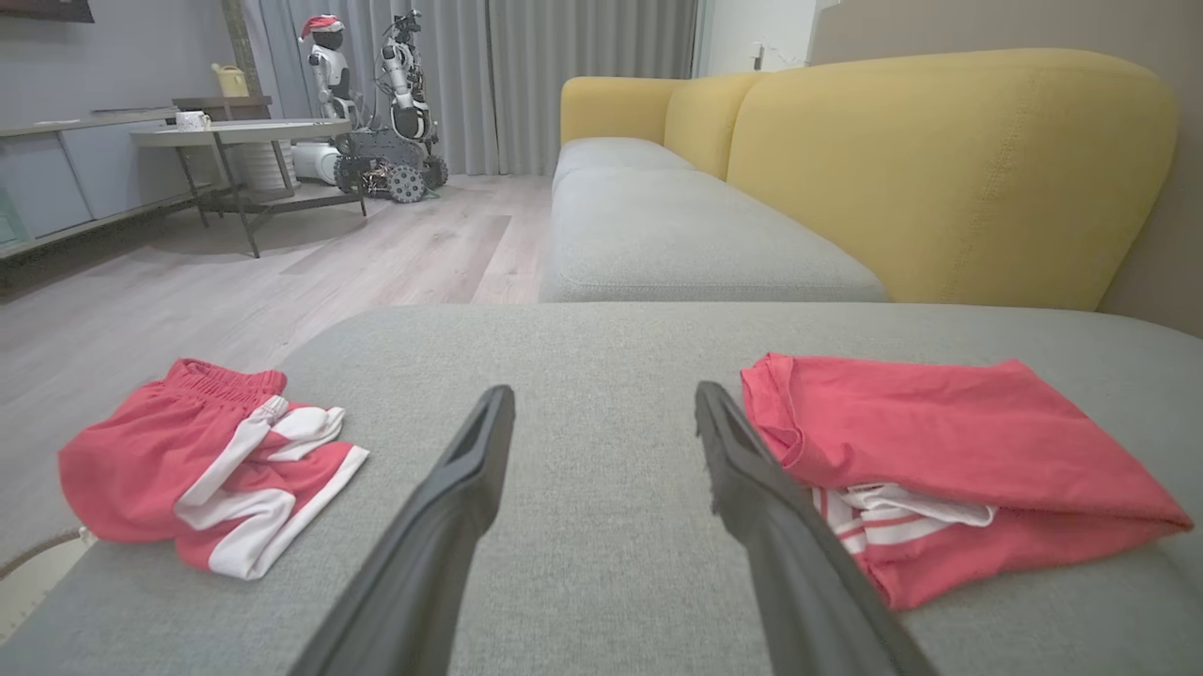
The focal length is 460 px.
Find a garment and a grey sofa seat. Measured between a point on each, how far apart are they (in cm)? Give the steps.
Garment: pixel (210, 468), depth ≈ 23.6 cm
Grey sofa seat: pixel (607, 578), depth ≈ 23.2 cm
Difference across the image ≈ 21.6 cm
Depth difference = 23.6 − 23.2 = 0.4 cm
Total distance = √(difference across the image² + depth difference²) = √(21.6² + 0.4²) = 21.6 cm
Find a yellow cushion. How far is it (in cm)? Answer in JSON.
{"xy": [971, 165], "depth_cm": 63.2}
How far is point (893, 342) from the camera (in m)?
0.435
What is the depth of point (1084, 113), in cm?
56.1
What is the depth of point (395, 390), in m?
0.366
